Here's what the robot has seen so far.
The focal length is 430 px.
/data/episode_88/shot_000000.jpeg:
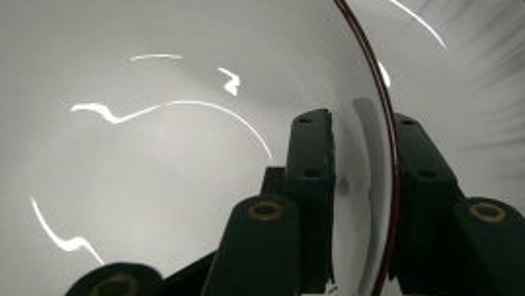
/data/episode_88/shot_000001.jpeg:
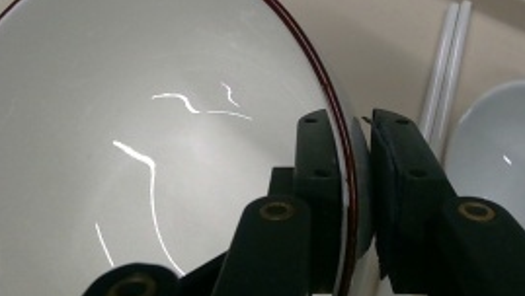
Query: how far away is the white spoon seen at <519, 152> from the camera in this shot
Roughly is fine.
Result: 5 inches
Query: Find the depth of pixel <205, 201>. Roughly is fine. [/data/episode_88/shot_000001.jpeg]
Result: 7 inches
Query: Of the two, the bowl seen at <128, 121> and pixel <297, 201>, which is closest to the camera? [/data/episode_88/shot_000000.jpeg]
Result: pixel <297, 201>
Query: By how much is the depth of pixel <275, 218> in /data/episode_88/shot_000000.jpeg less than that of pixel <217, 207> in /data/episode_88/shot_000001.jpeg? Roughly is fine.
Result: 4 inches
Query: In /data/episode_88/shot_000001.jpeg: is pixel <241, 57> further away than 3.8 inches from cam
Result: yes
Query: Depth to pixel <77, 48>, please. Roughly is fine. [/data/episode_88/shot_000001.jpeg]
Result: 6 inches
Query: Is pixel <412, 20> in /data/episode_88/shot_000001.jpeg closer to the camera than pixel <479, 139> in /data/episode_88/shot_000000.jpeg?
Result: no
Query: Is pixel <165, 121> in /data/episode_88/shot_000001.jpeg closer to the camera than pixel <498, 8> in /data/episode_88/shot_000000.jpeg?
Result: no
